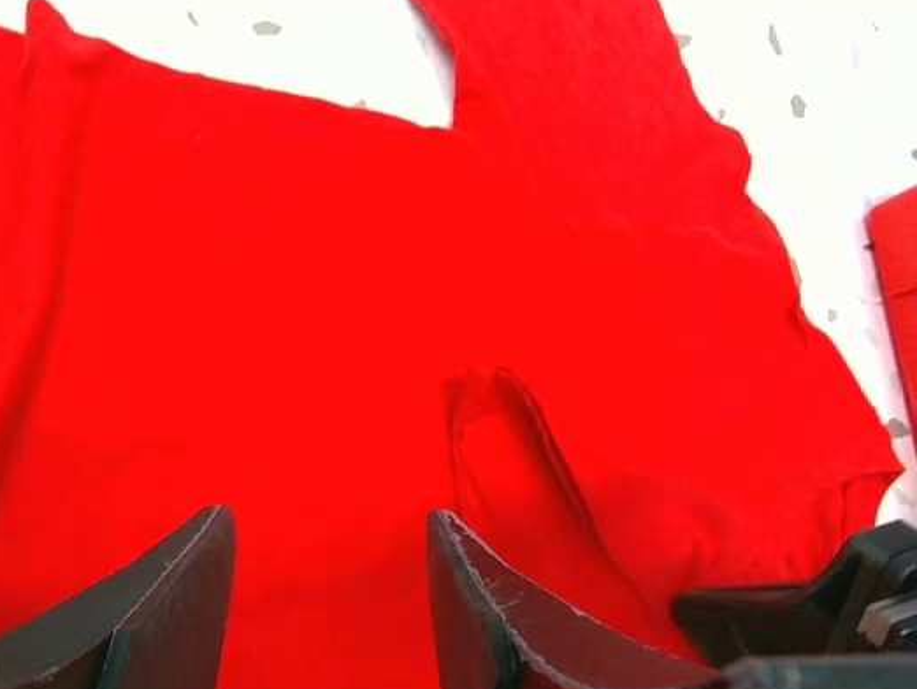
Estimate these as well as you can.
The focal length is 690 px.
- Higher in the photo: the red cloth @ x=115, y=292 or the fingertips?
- In the photo, the red cloth @ x=115, y=292 appears higher than the fingertips.
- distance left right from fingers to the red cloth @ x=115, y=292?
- I'd say 8.3 centimetres left.
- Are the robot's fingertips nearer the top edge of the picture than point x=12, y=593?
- Yes.
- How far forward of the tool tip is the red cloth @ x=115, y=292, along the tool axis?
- Close to 11.8 centimetres.
